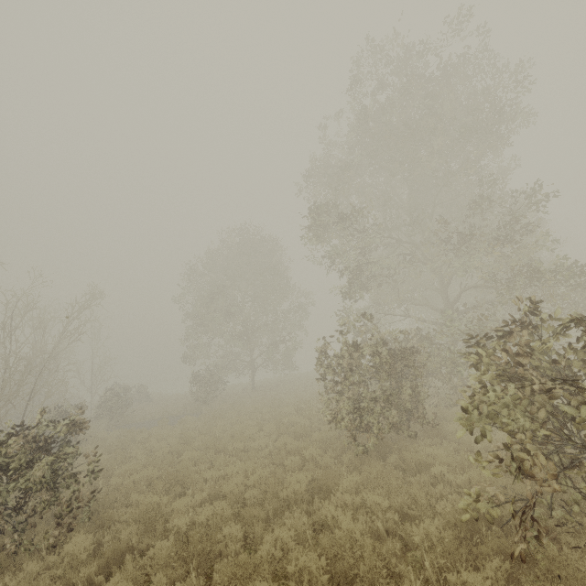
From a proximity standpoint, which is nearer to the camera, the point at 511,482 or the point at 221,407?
the point at 511,482

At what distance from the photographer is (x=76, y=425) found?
812cm

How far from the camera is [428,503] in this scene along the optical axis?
18.7ft

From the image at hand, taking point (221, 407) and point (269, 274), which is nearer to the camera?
point (221, 407)

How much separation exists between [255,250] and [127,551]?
20339 mm

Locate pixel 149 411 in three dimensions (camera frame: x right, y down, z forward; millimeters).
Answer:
(-11837, 9795, 24203)

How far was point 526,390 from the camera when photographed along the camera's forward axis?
466 cm

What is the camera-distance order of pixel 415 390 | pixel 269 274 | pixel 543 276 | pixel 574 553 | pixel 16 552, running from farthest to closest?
1. pixel 269 274
2. pixel 543 276
3. pixel 415 390
4. pixel 16 552
5. pixel 574 553

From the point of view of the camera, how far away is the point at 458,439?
29.5 feet

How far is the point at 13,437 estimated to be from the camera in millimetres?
6859

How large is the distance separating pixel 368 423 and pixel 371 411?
25.5 inches

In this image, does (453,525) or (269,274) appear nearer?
(453,525)

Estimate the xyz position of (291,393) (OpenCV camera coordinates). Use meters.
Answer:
(-0.10, 7.30, 21.33)

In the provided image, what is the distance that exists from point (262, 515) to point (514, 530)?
4.52 meters

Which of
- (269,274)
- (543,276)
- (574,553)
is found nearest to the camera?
(574,553)

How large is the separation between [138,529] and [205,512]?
165 cm

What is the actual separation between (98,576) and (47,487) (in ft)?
10.6

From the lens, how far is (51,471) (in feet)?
22.1

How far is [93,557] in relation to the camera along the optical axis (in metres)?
6.26

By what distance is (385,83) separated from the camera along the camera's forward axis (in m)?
15.2

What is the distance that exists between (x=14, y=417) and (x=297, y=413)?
65.3 feet

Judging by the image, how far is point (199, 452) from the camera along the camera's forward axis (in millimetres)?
10523

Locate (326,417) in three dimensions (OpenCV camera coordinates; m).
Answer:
(1.06, 3.96, 9.27)
